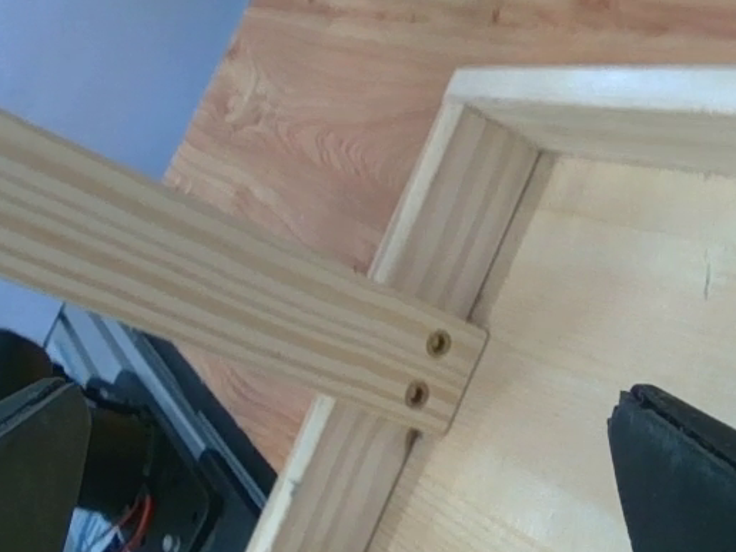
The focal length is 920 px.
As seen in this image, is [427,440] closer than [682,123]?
No

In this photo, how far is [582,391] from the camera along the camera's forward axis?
1.074 ft

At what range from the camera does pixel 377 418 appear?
0.37 meters

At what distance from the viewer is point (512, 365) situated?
14.13 inches

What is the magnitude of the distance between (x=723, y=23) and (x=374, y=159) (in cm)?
21.0

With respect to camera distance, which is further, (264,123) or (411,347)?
(264,123)

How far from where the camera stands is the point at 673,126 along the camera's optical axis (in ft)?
0.98

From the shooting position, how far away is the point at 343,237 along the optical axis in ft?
1.66

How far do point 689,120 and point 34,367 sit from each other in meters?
0.37

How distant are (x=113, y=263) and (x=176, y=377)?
33.3cm

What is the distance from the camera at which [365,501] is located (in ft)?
1.24

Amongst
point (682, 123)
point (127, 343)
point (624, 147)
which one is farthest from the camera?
point (127, 343)

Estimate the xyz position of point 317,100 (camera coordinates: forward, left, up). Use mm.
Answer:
(593, 33, 112)

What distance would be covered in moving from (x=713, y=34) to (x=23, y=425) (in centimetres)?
30.4

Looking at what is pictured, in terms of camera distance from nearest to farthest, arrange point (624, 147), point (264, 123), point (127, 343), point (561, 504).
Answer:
point (561, 504), point (624, 147), point (264, 123), point (127, 343)

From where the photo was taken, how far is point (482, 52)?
0.47 metres

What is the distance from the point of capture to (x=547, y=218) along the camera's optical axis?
373 millimetres

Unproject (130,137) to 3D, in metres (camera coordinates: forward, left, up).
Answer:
(0.818, 0.212, 0.123)

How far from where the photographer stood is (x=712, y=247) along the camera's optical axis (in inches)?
12.11

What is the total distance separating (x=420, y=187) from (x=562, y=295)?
7.2 centimetres

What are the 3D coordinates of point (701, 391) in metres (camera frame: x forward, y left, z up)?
(0.290, -0.105, -0.036)

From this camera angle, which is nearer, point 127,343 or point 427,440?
point 427,440

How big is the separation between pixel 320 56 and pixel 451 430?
324 mm
